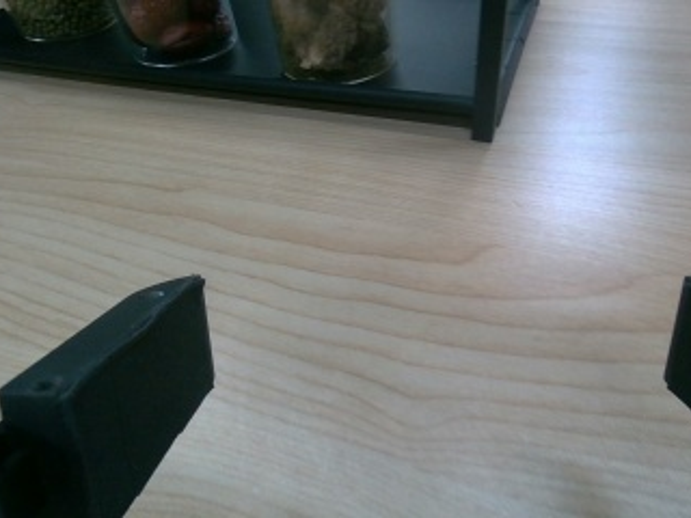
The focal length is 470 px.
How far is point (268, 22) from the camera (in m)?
0.314
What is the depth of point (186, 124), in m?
0.244
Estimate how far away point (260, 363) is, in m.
0.141
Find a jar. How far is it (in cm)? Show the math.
Pixel: (333, 33)
Opposite edges: (279, 42), (389, 42)
Apparent span = 389 - 279 = 110 px
Actual span ≈ 5.7 cm
Distance = focal length · actual span / apparent span = 470 · 5.7 / 110 = 24.4 cm
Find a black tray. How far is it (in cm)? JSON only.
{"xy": [458, 37], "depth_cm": 28.2}
